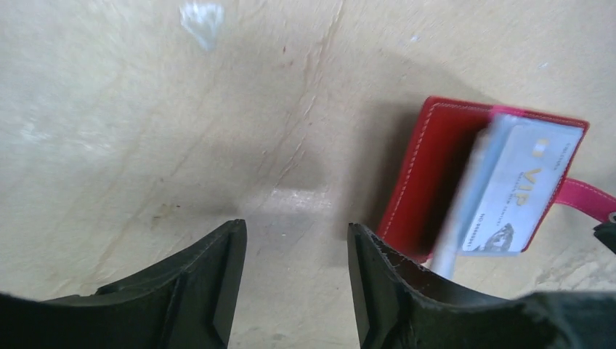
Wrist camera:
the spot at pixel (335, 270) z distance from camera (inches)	7.8
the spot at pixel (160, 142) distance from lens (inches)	5.4
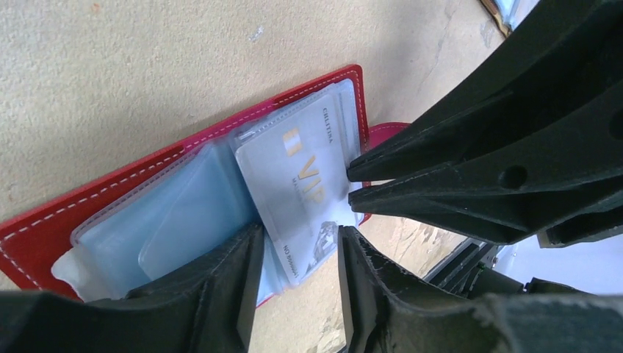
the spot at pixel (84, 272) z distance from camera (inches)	4.2
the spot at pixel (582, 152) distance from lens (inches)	3.6
